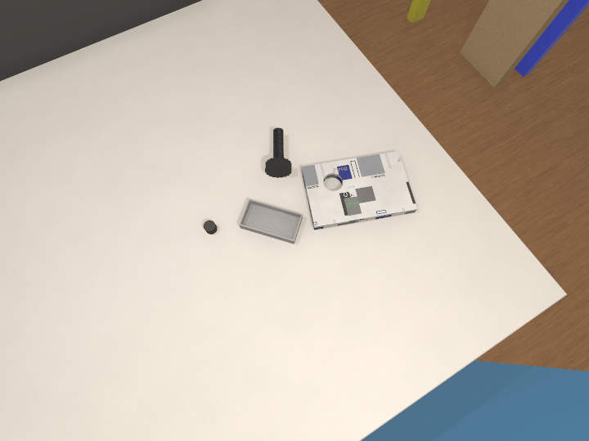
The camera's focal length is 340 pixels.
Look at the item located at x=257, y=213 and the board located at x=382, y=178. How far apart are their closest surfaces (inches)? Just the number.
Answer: 0.6
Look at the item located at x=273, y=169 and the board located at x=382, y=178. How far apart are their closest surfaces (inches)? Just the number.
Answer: 0.7
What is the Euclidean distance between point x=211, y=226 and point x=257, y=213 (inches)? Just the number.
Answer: 3.3
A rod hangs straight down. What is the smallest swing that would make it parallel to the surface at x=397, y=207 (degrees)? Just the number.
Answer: 90
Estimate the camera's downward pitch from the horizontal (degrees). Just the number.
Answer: 70
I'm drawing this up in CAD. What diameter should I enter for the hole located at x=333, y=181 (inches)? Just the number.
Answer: 1.4
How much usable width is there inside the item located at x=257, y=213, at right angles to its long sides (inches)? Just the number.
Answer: 1.9
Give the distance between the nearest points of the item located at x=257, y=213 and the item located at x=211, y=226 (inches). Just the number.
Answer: 1.6
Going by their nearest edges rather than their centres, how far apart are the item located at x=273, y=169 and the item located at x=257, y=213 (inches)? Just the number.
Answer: 2.2
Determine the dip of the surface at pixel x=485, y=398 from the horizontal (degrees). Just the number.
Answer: 90
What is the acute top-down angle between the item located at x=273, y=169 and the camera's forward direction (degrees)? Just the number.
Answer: 1
